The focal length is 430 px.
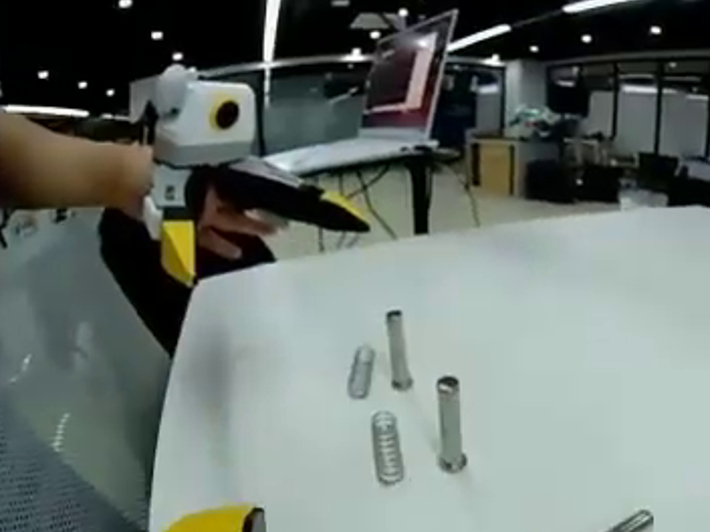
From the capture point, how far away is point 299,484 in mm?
223

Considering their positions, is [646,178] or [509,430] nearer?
[509,430]

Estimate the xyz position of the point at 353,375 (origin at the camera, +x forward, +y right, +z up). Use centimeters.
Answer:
(32.1, -0.2, -8.3)

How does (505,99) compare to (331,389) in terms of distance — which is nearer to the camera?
(331,389)

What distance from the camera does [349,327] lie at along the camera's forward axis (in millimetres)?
415

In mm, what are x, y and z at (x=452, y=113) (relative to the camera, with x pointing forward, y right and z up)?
(5227, 1156, 2001)

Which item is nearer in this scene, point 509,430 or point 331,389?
point 509,430

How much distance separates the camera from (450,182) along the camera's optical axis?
4.996 meters

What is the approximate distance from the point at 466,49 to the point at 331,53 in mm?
1776

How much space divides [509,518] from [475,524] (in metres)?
0.018

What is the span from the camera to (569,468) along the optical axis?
19.4 cm

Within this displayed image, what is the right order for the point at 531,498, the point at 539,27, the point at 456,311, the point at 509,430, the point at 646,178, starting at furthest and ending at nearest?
the point at 539,27 > the point at 646,178 > the point at 456,311 > the point at 509,430 > the point at 531,498

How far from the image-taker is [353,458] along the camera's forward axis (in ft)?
0.782

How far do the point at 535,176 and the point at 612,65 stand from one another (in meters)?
1.972

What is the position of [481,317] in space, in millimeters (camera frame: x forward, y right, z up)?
(400, 122, -49)

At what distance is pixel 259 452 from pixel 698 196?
4.675 m

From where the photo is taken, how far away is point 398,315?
28.7 centimetres

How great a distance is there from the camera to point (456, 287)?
482mm

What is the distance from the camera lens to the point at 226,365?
374mm

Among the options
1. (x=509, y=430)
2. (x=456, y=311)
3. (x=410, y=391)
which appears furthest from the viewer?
(x=456, y=311)

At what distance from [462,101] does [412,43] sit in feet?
16.119

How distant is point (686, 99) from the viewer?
3687 mm

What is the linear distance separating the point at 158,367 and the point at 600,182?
16.928ft
